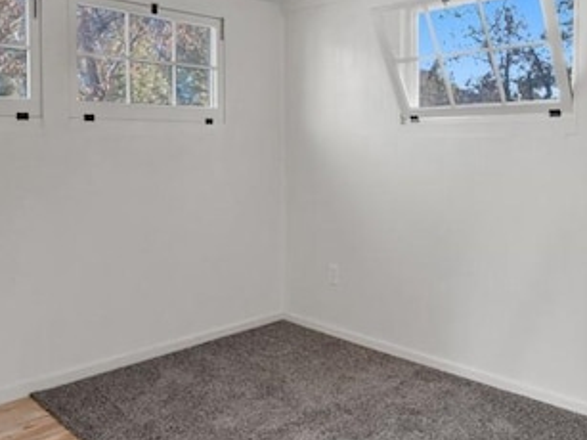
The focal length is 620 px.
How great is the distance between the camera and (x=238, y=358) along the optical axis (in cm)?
331

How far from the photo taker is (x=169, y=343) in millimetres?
3429

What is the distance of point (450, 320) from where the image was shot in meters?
3.07

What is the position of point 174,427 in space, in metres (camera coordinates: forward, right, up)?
(2.54, -0.47, -0.83)

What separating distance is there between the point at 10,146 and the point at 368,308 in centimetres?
198

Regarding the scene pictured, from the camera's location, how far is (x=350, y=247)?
3.54 meters

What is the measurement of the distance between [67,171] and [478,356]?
2.14m

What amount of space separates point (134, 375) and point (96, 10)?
1790 mm

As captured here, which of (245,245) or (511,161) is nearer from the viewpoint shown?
(511,161)

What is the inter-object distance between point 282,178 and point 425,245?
1.15 m

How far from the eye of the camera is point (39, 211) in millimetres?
2903

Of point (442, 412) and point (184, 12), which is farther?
point (184, 12)

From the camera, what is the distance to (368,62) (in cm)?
333

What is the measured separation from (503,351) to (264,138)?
1857 millimetres

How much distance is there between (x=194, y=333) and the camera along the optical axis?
11.6 feet

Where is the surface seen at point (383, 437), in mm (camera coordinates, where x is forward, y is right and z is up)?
(2420, 352, -843)

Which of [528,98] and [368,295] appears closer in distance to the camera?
[528,98]

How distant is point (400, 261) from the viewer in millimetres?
3285

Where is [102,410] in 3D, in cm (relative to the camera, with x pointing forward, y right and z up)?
(273, -81, -82)

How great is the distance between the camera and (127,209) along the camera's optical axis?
3209 mm

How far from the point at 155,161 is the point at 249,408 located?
1.38m
